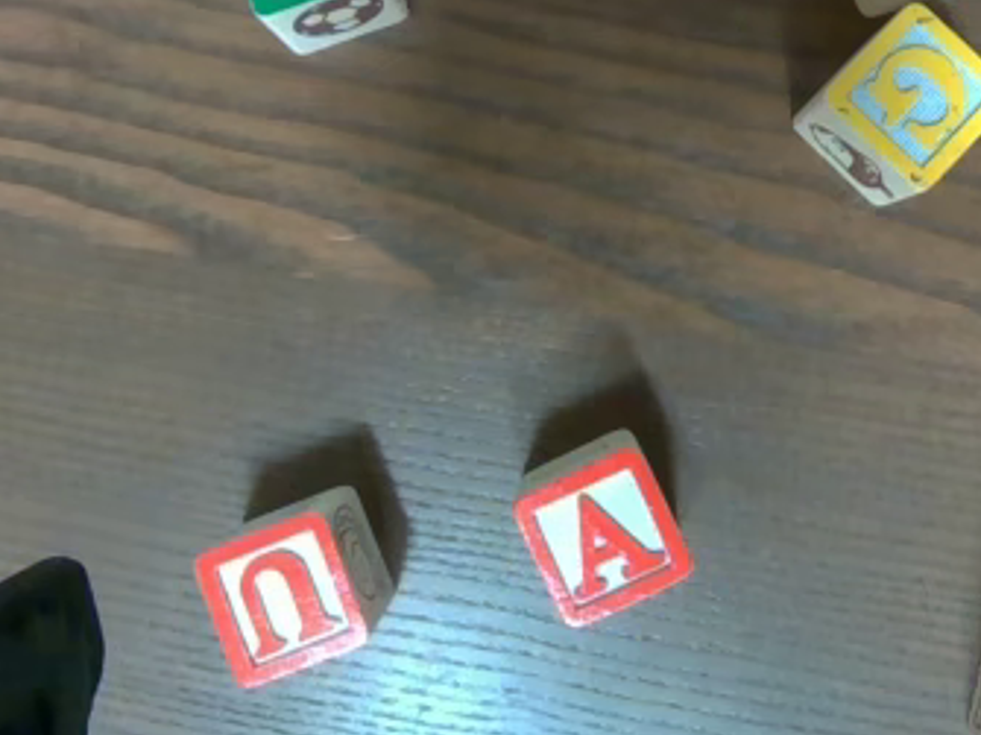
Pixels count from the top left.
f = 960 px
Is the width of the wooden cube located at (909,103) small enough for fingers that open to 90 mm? yes
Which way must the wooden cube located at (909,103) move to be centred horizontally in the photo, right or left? left
